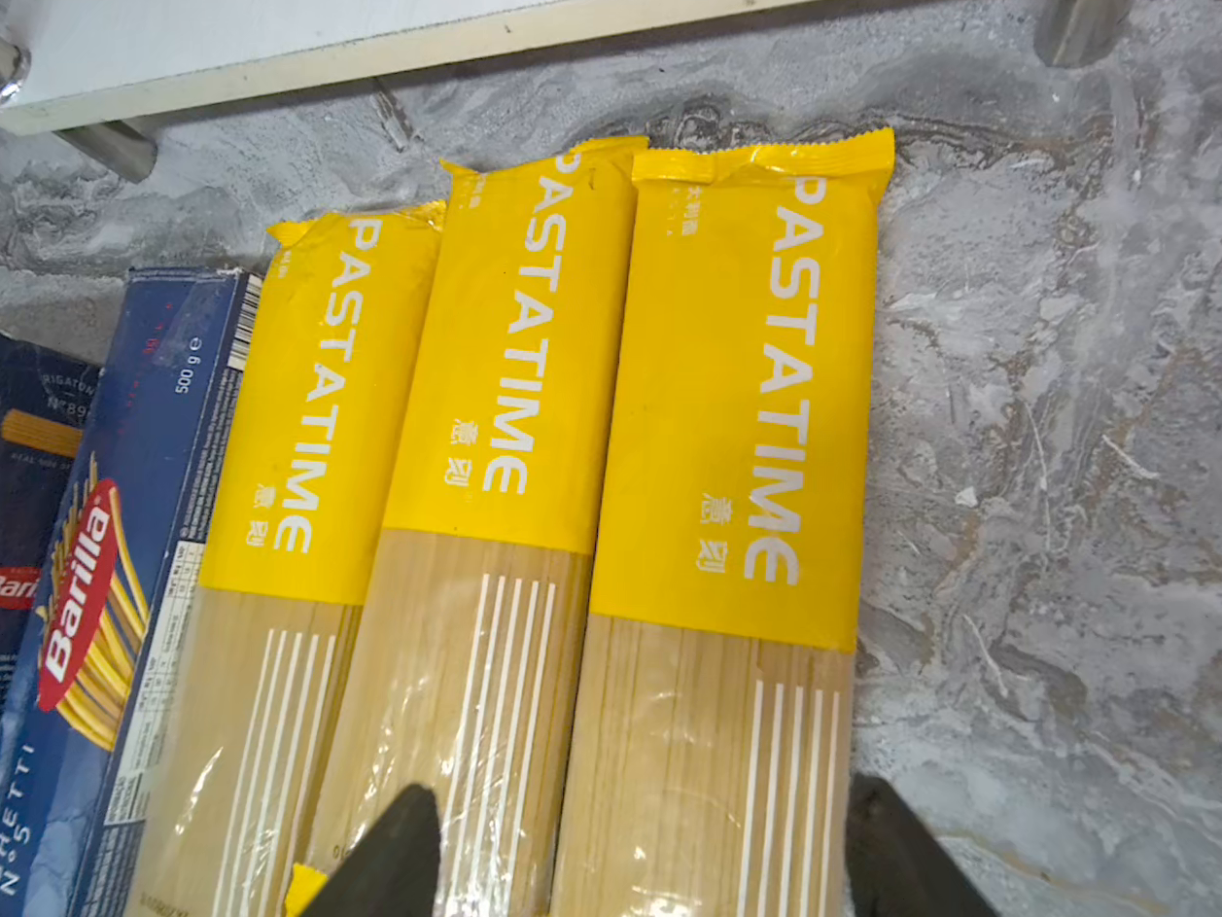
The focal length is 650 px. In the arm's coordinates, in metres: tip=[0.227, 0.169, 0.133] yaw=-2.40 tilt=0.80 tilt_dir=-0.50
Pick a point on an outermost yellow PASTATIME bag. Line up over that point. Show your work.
Outermost yellow PASTATIME bag: at (729, 441)
Spot straight below the gripper: (759, 740)
Error right in the image ≈ -0.005 m
Error up in the image ≈ 0.083 m
Image right, in the arm's axes = (cos(yaw), sin(yaw)) = (cos(-2.40), sin(-2.40)) = (-0.737, -0.675)
Image up, in the arm's axes = (-sin(yaw), cos(yaw)) = (0.675, -0.737)
Move = error right × image right + error up × image up = -0.005 × (-0.737, -0.675) + 0.083 × (0.675, -0.737) = (0.060, -0.058) m
New position = tip + move = (0.227, 0.169) + (0.060, -0.058) = (0.287, 0.111) m
Length of the move = √(0.060² + (-0.058)²) = 0.083 m
Lined up before moving (within 0.02 m)? 0.083 ≥ 0.02, so no
